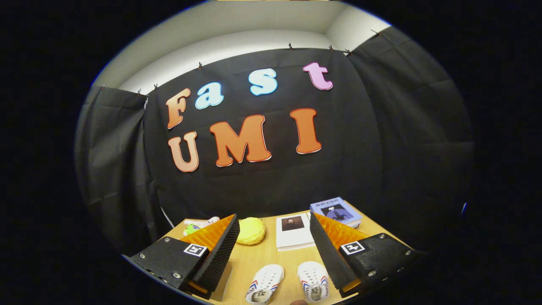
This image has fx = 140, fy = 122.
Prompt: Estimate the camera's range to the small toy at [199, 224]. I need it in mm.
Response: 518

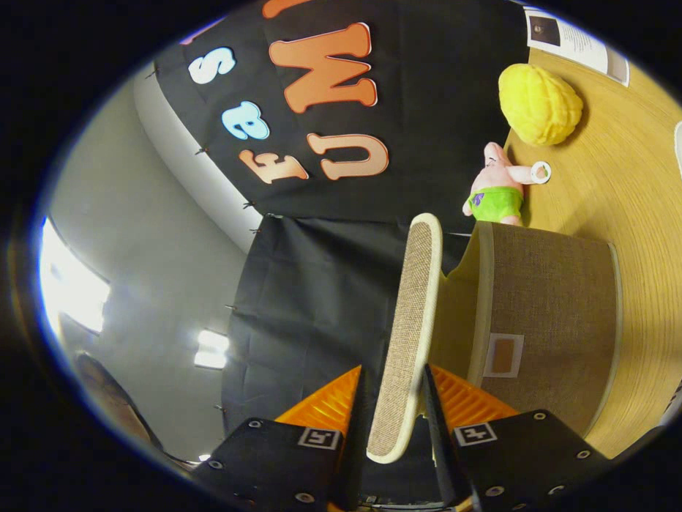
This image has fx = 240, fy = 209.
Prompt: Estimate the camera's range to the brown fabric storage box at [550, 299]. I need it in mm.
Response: 121

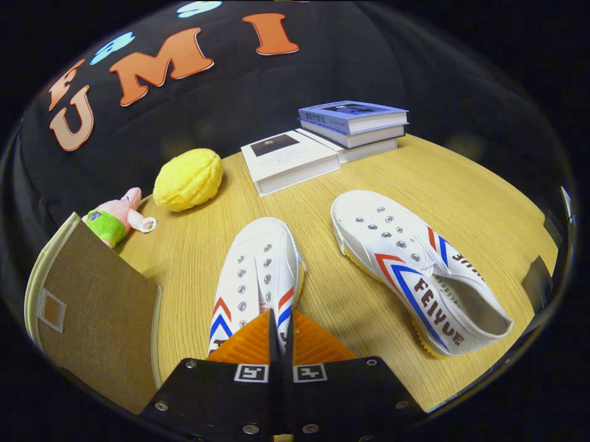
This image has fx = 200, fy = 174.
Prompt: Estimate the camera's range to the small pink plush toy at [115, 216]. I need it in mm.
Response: 324

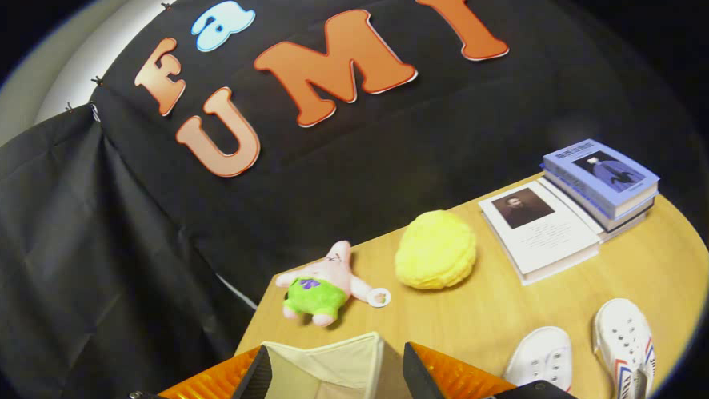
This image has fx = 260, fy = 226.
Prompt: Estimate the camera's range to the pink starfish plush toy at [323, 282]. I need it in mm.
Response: 470

